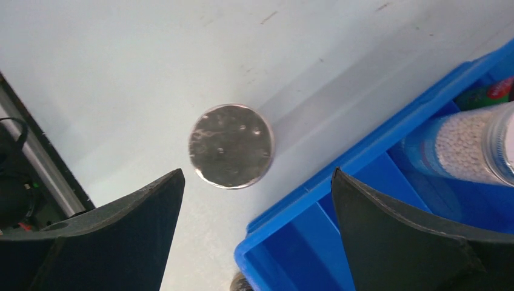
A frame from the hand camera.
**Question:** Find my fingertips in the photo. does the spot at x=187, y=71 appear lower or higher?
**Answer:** higher

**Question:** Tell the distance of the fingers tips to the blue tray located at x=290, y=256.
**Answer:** approx. 20.1 centimeters

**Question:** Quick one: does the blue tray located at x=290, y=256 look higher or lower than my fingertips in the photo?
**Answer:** lower

